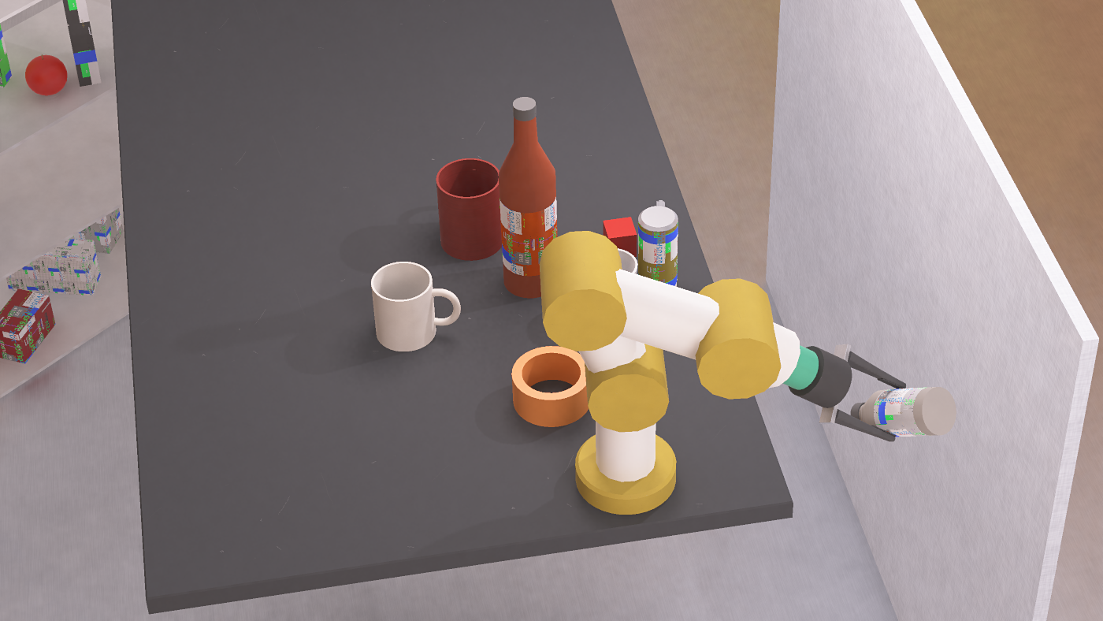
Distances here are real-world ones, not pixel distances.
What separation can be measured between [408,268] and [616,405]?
473mm

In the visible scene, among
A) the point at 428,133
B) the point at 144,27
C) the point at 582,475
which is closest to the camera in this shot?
the point at 582,475

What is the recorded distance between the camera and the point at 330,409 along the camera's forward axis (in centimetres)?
290.6

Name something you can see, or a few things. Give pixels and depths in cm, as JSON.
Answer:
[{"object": "block", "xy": [622, 234], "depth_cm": 309.7}]

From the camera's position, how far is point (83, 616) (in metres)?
3.74

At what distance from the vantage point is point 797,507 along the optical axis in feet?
12.75

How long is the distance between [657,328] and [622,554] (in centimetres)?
131.7

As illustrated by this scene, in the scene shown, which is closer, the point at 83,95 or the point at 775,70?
the point at 83,95

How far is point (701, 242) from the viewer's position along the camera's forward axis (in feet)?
14.53

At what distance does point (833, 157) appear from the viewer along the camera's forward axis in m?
3.70

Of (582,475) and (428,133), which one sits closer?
(582,475)

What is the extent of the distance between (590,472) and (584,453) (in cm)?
3.4

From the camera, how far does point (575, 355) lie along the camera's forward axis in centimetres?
290.1

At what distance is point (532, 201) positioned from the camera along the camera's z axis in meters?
2.95

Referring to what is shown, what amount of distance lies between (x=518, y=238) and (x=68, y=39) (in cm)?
147.2

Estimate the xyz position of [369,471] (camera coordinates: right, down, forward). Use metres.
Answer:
(-0.230, 0.203, 2.820)

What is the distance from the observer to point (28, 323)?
13.709 ft

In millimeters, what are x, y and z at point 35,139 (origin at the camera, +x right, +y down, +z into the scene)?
(-994, -329, 4310)
